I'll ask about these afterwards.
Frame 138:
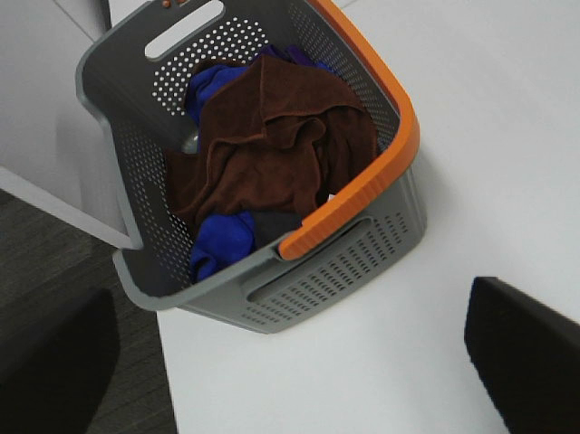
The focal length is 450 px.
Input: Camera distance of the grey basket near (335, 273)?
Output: approximately 40.3 centimetres
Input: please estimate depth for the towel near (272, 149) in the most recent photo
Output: approximately 50.5 centimetres
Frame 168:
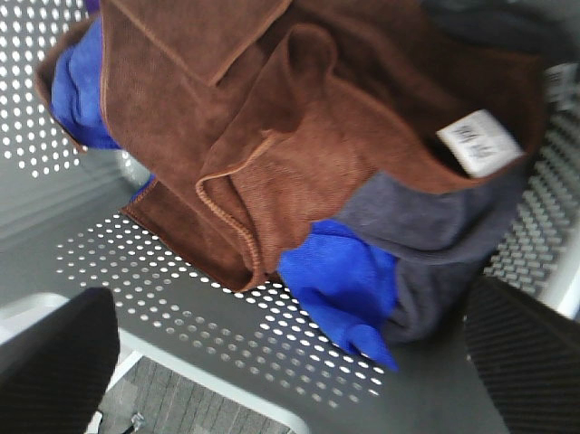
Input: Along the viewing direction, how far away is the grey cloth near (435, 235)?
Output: approximately 27.9 centimetres
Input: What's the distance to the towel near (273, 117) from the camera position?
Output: approximately 28.1 centimetres
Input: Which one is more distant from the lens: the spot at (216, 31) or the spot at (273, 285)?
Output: the spot at (273, 285)
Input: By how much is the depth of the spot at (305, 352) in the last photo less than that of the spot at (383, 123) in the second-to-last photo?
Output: 14.1 centimetres
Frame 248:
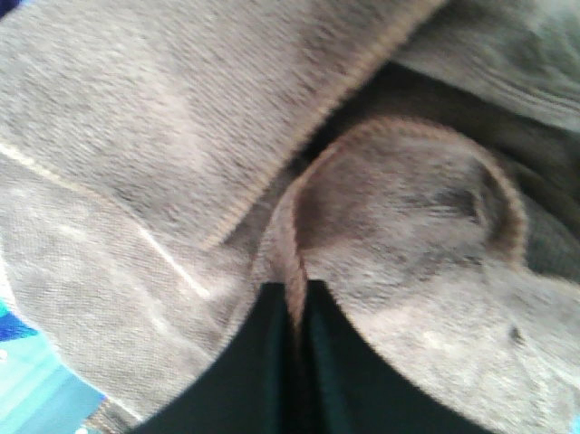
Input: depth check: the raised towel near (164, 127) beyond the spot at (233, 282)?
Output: nope
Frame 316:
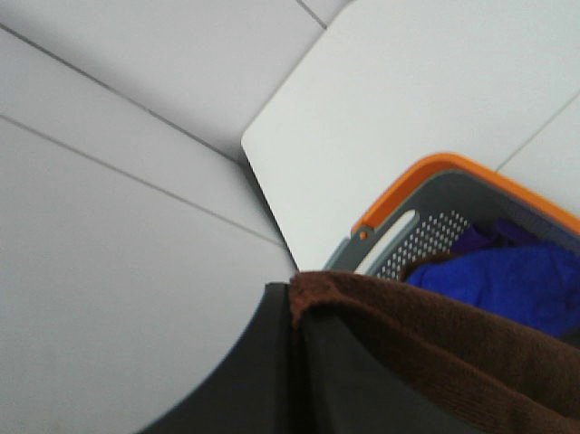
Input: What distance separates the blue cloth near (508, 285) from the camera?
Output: approximately 49.6 centimetres
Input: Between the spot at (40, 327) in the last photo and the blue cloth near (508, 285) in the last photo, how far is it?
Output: approximately 46.8 centimetres
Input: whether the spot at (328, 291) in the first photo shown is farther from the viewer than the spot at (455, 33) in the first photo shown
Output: nope
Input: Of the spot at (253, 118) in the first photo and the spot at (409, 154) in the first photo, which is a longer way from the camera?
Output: the spot at (253, 118) in the first photo
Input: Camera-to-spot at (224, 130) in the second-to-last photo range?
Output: approximately 11.6 centimetres
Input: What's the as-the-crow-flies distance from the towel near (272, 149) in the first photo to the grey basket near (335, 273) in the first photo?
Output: approximately 17.0 centimetres
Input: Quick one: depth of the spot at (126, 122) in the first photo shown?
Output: approximately 54.9 centimetres
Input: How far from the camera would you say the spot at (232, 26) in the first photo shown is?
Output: approximately 57.5 centimetres
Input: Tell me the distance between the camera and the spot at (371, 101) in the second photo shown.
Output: approximately 26.4 centimetres
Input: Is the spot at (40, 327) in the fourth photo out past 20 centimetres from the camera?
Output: yep
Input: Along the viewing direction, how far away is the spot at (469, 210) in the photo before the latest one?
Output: approximately 11.9 centimetres
